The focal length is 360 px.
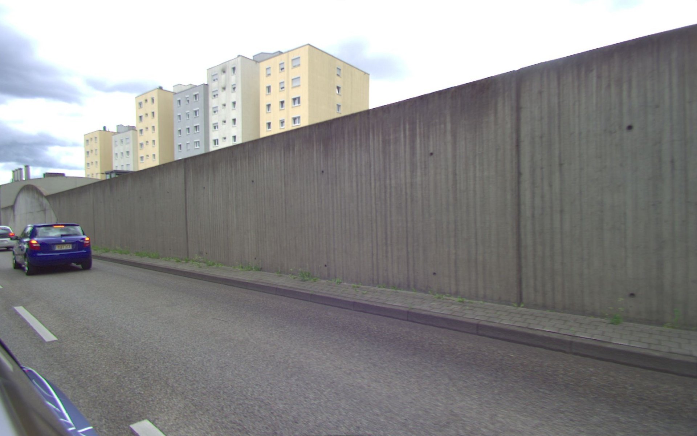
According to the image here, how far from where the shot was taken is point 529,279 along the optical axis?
5046mm

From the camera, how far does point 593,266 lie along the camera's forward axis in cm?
457

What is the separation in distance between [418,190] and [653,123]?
311 cm

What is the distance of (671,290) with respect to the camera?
407 cm

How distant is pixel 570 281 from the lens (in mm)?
4760

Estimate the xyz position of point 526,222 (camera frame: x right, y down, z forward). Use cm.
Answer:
(258, 7, 508)

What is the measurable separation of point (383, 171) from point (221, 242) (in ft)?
19.2

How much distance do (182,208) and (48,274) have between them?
420 cm

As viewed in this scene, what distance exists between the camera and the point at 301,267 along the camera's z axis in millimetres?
8099

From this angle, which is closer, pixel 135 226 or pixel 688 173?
pixel 688 173

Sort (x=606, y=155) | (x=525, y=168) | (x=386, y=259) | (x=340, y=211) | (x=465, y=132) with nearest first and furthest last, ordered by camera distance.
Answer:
(x=606, y=155)
(x=525, y=168)
(x=465, y=132)
(x=386, y=259)
(x=340, y=211)

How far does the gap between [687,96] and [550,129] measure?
1329mm

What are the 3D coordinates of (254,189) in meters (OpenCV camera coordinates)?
(-2.27, -0.68, 9.29)

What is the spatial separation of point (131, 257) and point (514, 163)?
45.7 ft

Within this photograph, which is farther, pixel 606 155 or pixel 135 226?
pixel 135 226

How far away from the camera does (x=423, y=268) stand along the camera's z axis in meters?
6.14

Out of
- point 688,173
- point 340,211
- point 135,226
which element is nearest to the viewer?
point 688,173

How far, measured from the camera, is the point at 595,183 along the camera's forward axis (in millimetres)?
4506

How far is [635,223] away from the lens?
4.28 metres

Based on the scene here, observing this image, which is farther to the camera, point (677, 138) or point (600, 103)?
point (600, 103)

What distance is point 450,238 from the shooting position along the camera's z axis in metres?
5.83

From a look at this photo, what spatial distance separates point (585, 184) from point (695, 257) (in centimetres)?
130

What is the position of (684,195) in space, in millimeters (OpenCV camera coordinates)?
(3756, -228, 3984)
